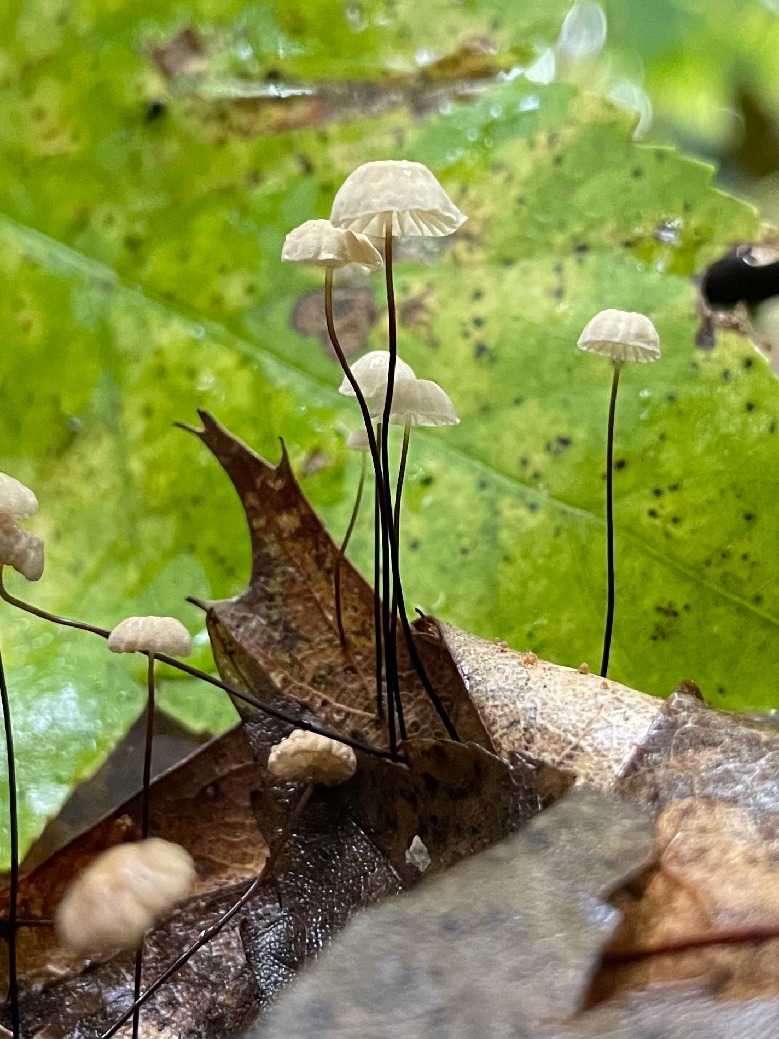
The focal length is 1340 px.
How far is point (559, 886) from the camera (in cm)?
7.5
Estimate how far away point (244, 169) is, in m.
0.14
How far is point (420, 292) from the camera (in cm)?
13.4
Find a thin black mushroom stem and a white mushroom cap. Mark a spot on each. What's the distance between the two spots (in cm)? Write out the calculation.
Thin black mushroom stem: at (389, 518), depth ≈ 9.6 cm
White mushroom cap: at (122, 895), depth ≈ 8.0 cm
Offset across the image ≈ 2.8 cm
Depth offset = 9.6 − 8.0 = 1.6 cm
Total distance = √(offset across the image² + depth offset²) = √(2.8² + 1.6²) = 3.2 cm
